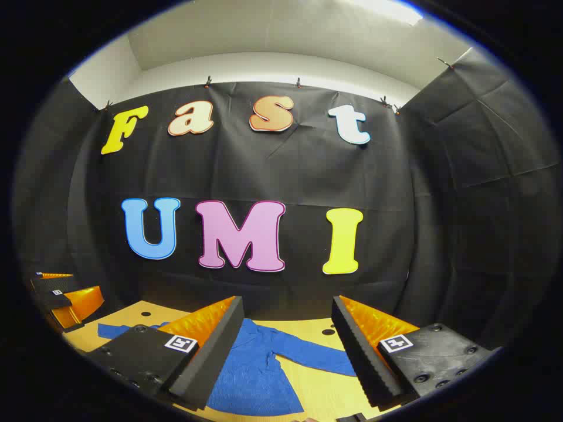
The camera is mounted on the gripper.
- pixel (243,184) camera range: 29.3 inches
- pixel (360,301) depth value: 29.5 inches
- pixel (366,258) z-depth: 29.8 inches
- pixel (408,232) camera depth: 30.7 inches
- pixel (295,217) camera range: 29.5 inches
